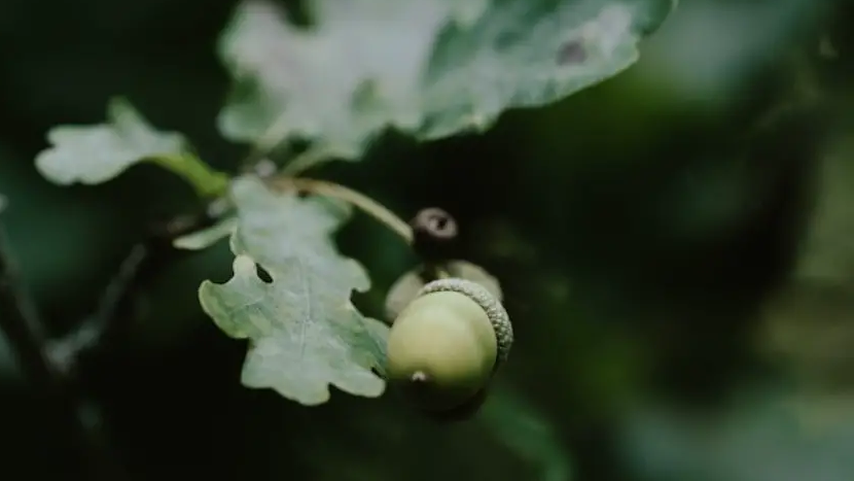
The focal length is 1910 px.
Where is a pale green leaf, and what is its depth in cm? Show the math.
Location: (295, 299)
Opposite edges: (247, 176), (329, 393)
Size in pixels = √((329 − 247)² + (393 − 176)²) = 232 px
True size ≈ 3.1 cm
Depth = focal length × true size ÷ size in pixels = 1910 × 3.1 ÷ 232 = 25.5 cm
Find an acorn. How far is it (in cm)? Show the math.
Location: (448, 343)
Opposite edges: (412, 399), (486, 287)
Size in pixels = √((486 − 412)² + (399 − 287)²) = 134 px
True size ≈ 1.7 cm
Depth = focal length × true size ÷ size in pixels = 1910 × 1.7 ÷ 134 = 24.2 cm
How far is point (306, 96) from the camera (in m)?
0.345
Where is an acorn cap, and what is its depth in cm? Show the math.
Location: (420, 280)
Opposite edges: (386, 296), (491, 274)
Size in pixels = √((491 − 386)² + (296 − 274)²) = 107 px
True size ≈ 1.5 cm
Depth = focal length × true size ÷ size in pixels = 1910 × 1.5 ÷ 107 = 26.8 cm
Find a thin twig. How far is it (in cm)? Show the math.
Location: (130, 286)
Opposite edges: (58, 367), (220, 200)
Size in pixels = √((220 − 58)² + (367 − 200)²) = 233 px
True size ≈ 3.9 cm
Depth = focal length × true size ÷ size in pixels = 1910 × 3.9 ÷ 233 = 32.0 cm
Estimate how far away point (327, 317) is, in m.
0.251
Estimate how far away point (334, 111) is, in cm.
34.0
